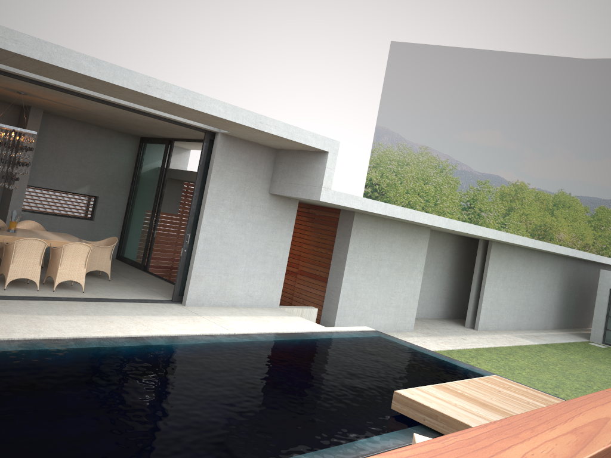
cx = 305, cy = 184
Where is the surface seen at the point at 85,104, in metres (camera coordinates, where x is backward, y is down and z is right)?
(-9.40, -1.44, -3.92)

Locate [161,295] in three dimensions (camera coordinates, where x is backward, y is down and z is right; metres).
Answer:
(-10.11, 2.12, -2.75)

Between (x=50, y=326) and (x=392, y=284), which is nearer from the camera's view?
(x=50, y=326)

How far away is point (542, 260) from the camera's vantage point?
2024 centimetres

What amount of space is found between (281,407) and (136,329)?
2.91m

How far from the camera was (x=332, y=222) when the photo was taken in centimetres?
1346

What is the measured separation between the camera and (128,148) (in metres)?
13.7

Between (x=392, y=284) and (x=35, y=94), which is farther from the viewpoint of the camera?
(x=392, y=284)

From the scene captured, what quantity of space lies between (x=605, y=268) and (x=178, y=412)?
25.7m

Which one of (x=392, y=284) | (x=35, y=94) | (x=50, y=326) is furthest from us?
(x=392, y=284)

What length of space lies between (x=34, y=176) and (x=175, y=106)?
20.5 ft

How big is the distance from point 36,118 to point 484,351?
12348mm

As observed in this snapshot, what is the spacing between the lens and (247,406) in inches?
214

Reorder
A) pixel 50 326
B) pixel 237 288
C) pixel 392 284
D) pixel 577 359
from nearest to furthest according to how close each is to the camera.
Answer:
pixel 50 326 < pixel 237 288 < pixel 392 284 < pixel 577 359

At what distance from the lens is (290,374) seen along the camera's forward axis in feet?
22.3

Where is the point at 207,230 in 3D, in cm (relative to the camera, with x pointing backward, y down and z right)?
(-985, 85, -182)

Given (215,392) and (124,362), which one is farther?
(124,362)

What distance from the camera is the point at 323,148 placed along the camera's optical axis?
9.62 m

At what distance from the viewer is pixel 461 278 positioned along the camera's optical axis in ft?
62.8

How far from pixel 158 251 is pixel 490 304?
10923mm

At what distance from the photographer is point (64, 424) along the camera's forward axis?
170 inches

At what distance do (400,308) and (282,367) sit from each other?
7.77 metres

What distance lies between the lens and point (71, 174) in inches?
502
